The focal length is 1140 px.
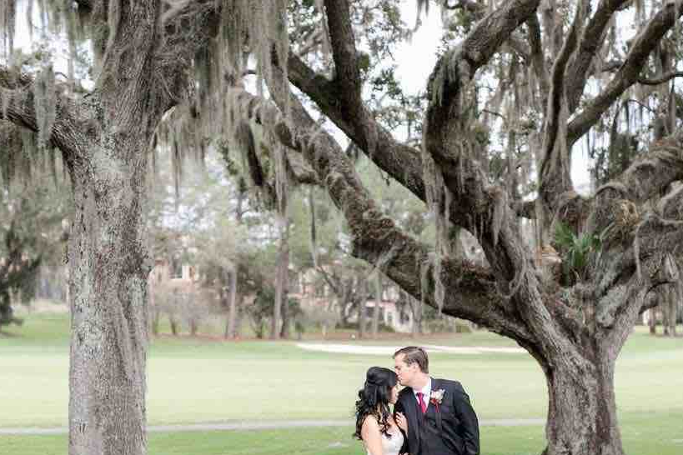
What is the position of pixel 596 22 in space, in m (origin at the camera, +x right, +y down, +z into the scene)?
(3.46, -2.78, 15.57)

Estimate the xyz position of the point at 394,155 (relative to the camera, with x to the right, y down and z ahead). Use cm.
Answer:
(67, -92, 1463)

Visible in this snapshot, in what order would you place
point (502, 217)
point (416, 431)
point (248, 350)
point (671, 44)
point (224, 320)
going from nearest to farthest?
point (416, 431) < point (502, 217) < point (671, 44) < point (248, 350) < point (224, 320)

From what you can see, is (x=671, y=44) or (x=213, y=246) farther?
(x=213, y=246)

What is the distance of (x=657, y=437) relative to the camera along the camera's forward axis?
2139cm

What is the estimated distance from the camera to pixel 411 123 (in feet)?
57.9

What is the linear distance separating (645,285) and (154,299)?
53598 millimetres

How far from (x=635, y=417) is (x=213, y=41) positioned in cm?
1802

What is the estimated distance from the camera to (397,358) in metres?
6.92

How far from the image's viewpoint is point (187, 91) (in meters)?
11.6

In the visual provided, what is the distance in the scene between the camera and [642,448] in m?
19.1

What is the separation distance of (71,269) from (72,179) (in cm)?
87

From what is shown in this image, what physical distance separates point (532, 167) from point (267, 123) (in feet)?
17.7

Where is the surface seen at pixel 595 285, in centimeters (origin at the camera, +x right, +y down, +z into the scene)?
(347, 79, 1548)

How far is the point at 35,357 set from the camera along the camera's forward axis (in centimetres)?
4797

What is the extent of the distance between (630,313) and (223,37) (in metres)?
7.25

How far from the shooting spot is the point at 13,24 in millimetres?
11045

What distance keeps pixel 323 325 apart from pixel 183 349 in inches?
729

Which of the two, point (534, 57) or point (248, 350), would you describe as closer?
point (534, 57)

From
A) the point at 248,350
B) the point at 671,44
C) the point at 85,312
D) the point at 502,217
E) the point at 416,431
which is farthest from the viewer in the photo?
the point at 248,350

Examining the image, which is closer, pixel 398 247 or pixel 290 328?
pixel 398 247

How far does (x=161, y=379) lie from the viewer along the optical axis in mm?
38558

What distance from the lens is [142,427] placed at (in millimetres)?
10947
